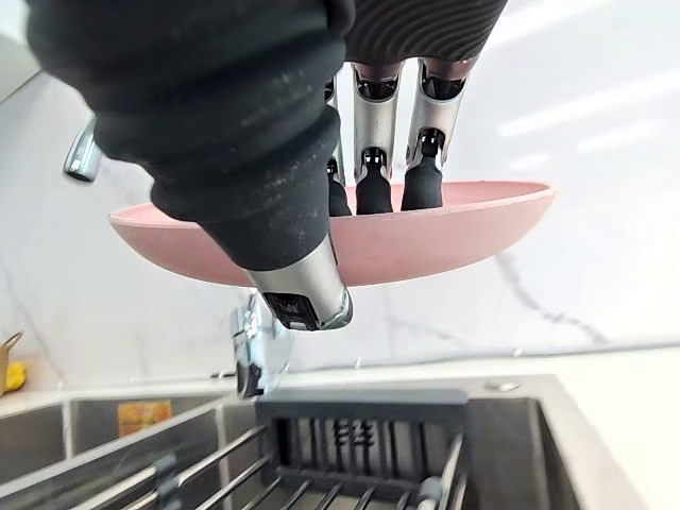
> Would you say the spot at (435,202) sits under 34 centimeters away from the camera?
Yes.
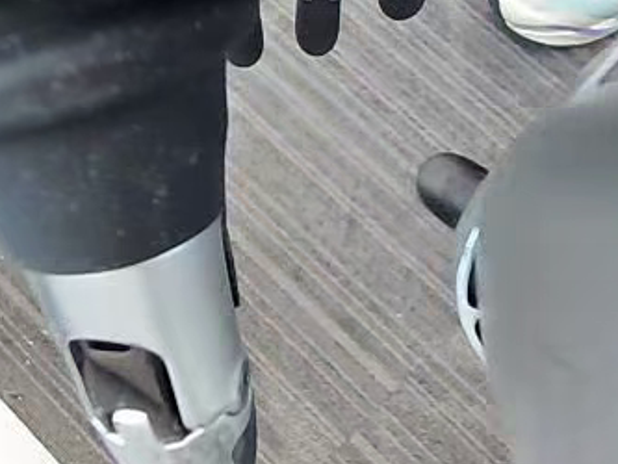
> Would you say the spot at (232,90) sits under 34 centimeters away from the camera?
No.
